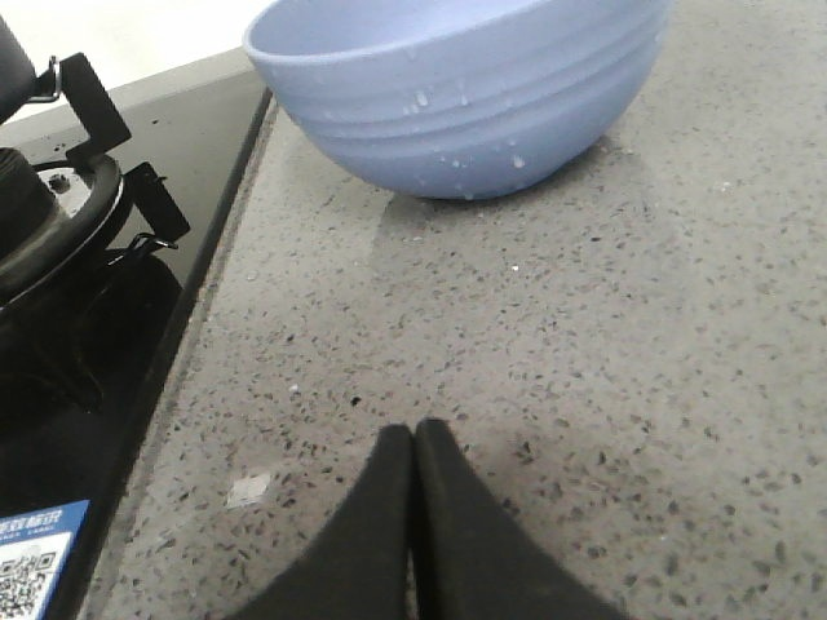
Operator: If the robot kept only the right half of the image, would the QR code still be visible? Format: JSON
Robot: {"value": "no"}
Operator: When the QR code is dragged toward the photo's centre, which side of it leads, right or left? Format: JSON
Robot: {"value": "right"}
